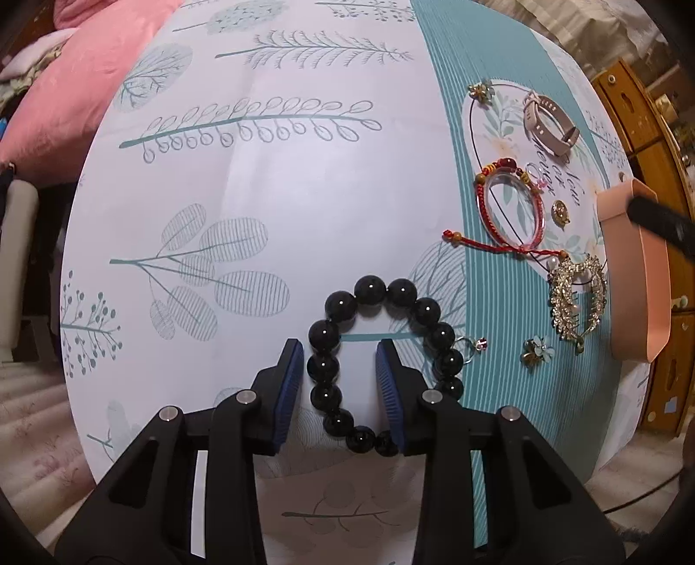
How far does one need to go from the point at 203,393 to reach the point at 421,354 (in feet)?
0.386

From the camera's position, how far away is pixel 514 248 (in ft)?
0.462

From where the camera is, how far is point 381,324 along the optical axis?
0.131 metres

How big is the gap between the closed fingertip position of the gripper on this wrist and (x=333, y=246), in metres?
0.049

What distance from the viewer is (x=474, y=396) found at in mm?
131

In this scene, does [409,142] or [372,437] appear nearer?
[372,437]

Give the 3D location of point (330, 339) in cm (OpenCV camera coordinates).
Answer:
(-0.5, 3.0, 12.2)

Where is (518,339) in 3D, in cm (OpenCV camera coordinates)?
(11.1, 4.0, 13.7)

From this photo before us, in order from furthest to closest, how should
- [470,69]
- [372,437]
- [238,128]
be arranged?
[470,69], [238,128], [372,437]

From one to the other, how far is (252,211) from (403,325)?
0.098m

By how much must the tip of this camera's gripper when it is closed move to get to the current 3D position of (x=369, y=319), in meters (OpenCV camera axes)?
(0.014, -0.013, 0.001)

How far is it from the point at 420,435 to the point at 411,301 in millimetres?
70

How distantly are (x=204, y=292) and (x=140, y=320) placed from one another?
48 millimetres

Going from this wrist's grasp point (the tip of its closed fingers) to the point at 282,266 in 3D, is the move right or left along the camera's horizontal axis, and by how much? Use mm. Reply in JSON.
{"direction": "left", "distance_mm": 29}

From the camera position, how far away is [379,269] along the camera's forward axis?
135 millimetres

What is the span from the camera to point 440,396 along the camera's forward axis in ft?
0.256

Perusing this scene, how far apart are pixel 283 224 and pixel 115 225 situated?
0.380 feet

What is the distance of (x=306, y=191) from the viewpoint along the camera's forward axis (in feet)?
0.448

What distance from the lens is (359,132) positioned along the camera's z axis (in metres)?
0.144

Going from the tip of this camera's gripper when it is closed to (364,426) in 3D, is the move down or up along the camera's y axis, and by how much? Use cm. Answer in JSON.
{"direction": "down", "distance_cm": 4.3}

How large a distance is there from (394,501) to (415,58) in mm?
320

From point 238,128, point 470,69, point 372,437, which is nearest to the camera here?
point 372,437

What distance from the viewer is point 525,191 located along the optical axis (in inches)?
5.94

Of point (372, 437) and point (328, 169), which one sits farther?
point (328, 169)

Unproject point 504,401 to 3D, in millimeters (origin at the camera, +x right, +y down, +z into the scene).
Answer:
(102, 80, 132)

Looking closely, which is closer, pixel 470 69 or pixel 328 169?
pixel 328 169

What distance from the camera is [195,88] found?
5.52 inches
